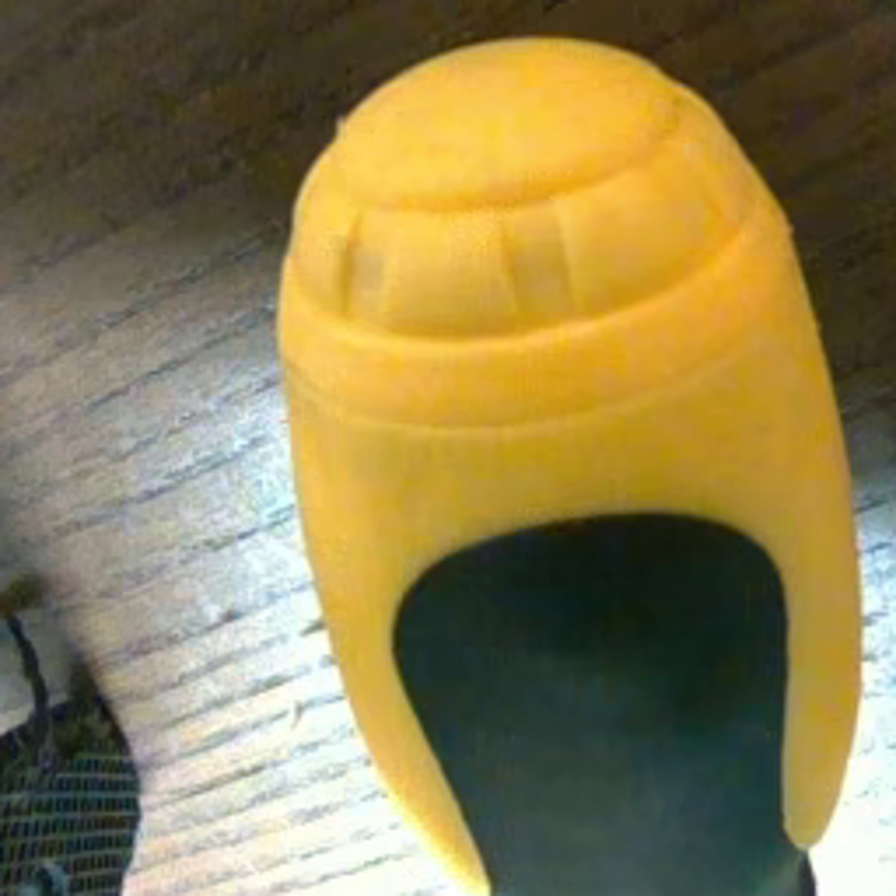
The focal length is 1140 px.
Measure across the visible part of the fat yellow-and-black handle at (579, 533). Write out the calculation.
True span ≈ 2.8 cm
Edges: (312, 569), (849, 497)
Span in pixels = sqrt((849 - 312)^2 + (569 - 497)^2) = 542 px
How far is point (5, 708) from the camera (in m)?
0.096
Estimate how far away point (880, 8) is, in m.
0.067
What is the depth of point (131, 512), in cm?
8.5
